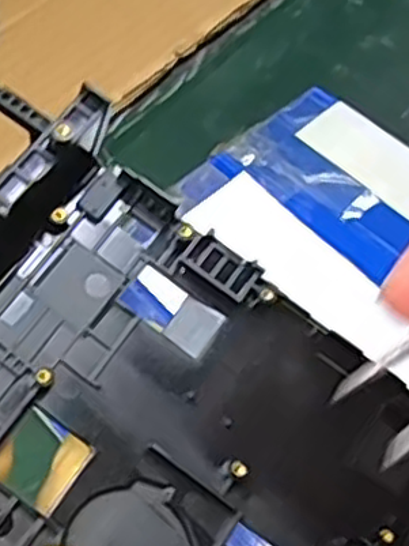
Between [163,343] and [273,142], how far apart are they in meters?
0.22

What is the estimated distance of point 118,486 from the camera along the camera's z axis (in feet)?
0.46

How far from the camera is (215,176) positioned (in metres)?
0.35

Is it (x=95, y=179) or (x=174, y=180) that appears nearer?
(x=95, y=179)

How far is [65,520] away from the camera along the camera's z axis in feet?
0.44

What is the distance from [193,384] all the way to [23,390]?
0.03 meters

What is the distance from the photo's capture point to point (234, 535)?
141 mm

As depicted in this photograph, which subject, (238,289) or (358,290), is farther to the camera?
(358,290)

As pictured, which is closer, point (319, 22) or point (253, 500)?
point (253, 500)

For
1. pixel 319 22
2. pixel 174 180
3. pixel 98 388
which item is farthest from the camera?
pixel 319 22

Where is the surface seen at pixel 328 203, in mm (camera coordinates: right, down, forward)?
(50, -28, 344)

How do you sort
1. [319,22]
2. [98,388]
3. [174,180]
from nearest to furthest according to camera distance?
[98,388], [174,180], [319,22]

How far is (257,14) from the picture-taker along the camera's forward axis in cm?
41.5

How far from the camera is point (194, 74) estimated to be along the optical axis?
0.39 metres

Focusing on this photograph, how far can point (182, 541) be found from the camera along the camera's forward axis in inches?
5.46

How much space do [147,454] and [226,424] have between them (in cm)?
1.6

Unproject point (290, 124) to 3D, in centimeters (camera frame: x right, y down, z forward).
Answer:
(3.7, -6.5, 36.7)

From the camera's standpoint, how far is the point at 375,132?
36.6 cm

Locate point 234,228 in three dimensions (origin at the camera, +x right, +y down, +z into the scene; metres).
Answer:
(0.011, -0.018, 0.331)

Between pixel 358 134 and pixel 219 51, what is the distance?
8.4cm

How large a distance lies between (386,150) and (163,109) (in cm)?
10.0

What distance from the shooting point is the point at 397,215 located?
0.34 metres
